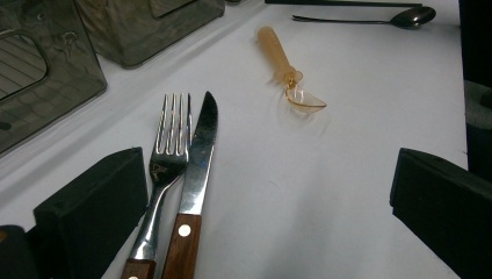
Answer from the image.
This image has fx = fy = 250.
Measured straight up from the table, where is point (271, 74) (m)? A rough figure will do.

0.00 m

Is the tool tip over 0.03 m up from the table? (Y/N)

Y

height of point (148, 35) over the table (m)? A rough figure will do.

0.02 m

